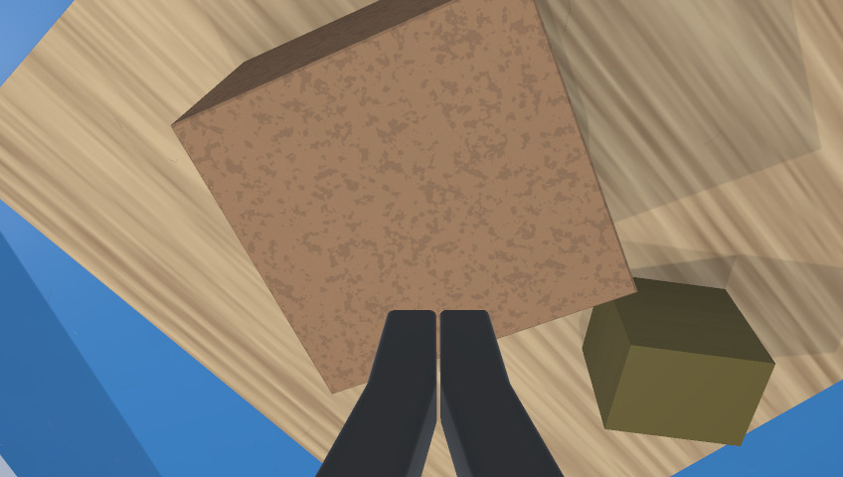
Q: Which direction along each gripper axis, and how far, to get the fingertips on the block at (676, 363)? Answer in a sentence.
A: The hand-frame displacement from the fingertips to the block at (676, 363) is 98 millimetres right, 94 millimetres down and 127 millimetres forward.
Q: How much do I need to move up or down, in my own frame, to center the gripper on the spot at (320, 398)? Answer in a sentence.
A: On the wrist cam picture, the spot at (320, 398) is away from where the fingers aim, vertically, by 163 millimetres down.
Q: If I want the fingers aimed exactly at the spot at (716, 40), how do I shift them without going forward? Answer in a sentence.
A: For a straight-on approach to the spot at (716, 40), shift the end effector 114 millimetres right and 25 millimetres up.
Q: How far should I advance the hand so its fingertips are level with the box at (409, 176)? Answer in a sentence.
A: Along the tool axis, the box at (409, 176) sits beyond the tool tip by 96 millimetres.
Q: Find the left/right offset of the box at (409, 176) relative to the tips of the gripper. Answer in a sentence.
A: Measured sideways from the fingers, the position of the box at (409, 176) is 9 millimetres left.
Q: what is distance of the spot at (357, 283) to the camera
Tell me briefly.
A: The camera depth at the spot at (357, 283) is 246 millimetres.
